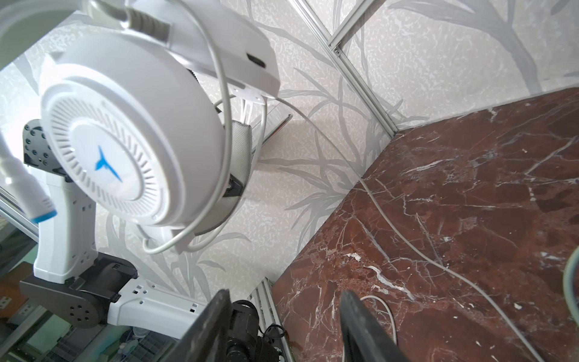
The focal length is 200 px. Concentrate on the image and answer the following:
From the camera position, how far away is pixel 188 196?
0.333 ft

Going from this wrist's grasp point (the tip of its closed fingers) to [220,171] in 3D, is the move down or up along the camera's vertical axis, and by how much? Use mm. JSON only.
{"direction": "up", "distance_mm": 56}

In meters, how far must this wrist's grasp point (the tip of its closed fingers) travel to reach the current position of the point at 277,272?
0.709

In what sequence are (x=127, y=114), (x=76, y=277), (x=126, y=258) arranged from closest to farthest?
(x=127, y=114), (x=76, y=277), (x=126, y=258)

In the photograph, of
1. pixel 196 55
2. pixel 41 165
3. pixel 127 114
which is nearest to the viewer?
pixel 127 114

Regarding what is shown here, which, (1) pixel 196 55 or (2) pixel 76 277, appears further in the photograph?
(2) pixel 76 277

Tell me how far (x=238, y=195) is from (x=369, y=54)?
0.669 meters

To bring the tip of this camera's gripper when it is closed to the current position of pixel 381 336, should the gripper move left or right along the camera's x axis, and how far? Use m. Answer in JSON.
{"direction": "right", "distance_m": 0.033}

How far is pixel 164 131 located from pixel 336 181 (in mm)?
758

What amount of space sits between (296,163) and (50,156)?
1.996ft

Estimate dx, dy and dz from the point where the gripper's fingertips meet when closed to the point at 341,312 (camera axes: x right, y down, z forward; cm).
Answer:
(2.7, 0.2, -0.6)

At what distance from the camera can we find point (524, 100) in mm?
437

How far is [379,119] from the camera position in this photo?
2.671 feet

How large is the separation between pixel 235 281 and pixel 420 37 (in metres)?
0.887

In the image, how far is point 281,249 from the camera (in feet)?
2.476

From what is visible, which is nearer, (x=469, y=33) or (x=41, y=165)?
(x=41, y=165)

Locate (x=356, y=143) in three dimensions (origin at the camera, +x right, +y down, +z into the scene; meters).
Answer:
(0.298, -0.145, 0.810)

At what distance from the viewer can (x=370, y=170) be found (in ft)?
2.377

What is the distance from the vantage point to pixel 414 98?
671 mm

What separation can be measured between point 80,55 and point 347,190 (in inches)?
31.67

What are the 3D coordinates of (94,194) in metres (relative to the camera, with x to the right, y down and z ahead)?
(-0.109, 0.007, 0.118)

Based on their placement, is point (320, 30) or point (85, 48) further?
point (320, 30)

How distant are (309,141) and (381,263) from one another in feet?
1.541

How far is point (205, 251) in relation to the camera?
0.694m

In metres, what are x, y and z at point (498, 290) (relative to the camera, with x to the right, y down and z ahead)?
(0.277, 0.129, 0.261)

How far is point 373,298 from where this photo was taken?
0.377 metres

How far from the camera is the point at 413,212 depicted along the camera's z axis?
1.471 feet
